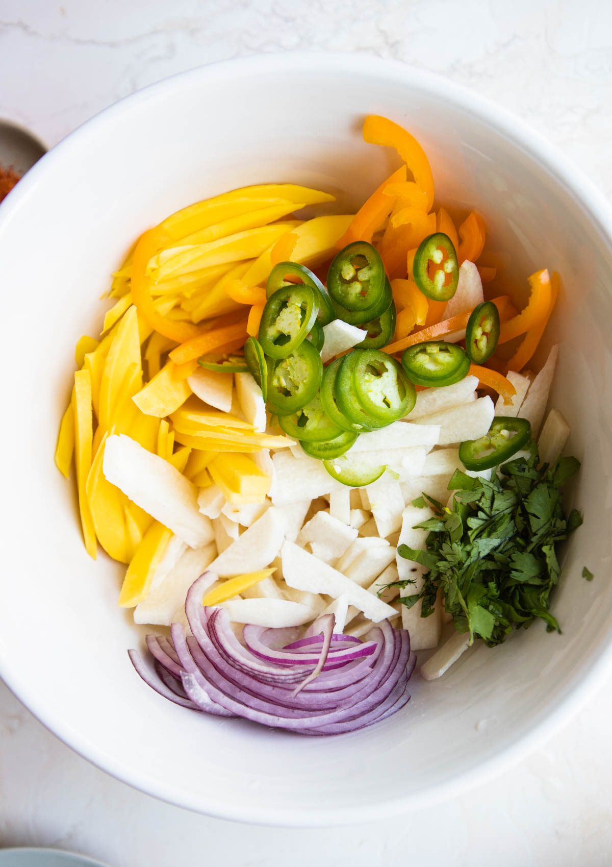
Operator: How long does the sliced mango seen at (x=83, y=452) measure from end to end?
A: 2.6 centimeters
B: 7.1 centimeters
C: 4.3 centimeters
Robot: B
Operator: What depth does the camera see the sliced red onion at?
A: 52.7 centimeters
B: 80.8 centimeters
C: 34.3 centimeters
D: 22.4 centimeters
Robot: C
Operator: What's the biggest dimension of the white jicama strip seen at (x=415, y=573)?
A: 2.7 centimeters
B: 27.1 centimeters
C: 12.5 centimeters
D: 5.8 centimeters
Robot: D
